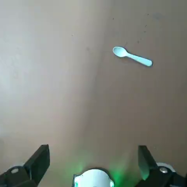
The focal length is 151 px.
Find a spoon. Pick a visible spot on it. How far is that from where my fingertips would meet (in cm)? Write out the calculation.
Where the fingertips would meet: at (95, 146), depth ≈ 15.6 cm
Spoon: at (132, 57), depth ≈ 56.1 cm
Forward = object depth - fingertip depth = 56.1 - 15.6 = 40.5 cm
Right of the fingertips ≈ 11.6 cm
Down from the fingertips ≈ -19.3 cm
Distance = sqrt(forward^2 + right^2 + down^2) = sqrt(40.5^2 + 11.6^2 + (-19.3)^2) = 46.3 cm
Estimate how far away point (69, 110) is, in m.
0.606
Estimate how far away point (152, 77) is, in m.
0.587
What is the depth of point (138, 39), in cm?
54.5
